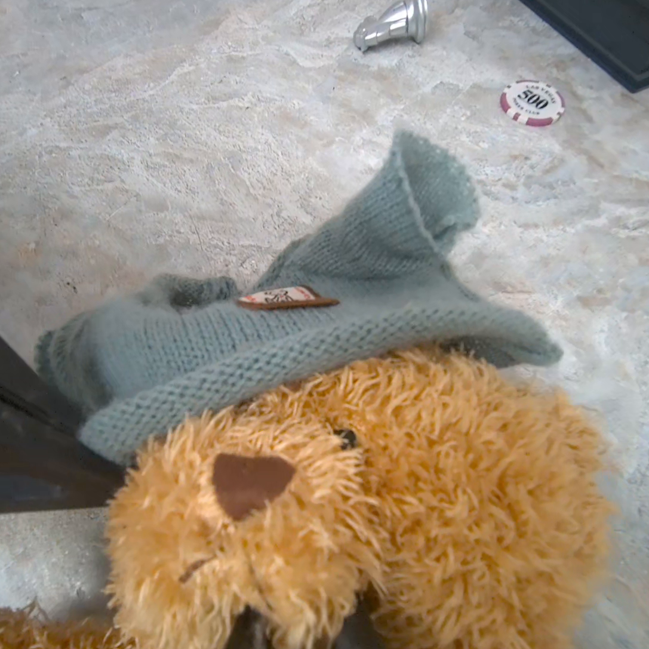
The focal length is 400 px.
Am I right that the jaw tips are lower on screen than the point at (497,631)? No.
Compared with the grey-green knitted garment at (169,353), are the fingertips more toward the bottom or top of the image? The fingertips are closer to the bottom edge than the grey-green knitted garment at (169,353).
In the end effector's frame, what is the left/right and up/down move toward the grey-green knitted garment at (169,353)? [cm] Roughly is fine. To line the gripper up with the grey-green knitted garment at (169,353) in its own frame, it should move 3 cm left and 4 cm up.
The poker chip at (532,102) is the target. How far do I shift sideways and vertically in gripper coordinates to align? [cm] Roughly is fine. To center the poker chip at (532,102) on the tool axis, the gripper moves 16 cm right and 12 cm up.
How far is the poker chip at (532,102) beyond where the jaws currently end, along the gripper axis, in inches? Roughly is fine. In the pointing direction, the distance still to close between the jaws and the poker chip at (532,102) is 10 in.
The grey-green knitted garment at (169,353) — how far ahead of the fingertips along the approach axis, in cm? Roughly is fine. Along the tool axis, the grey-green knitted garment at (169,353) sits beyond the tool tip by 3 cm.
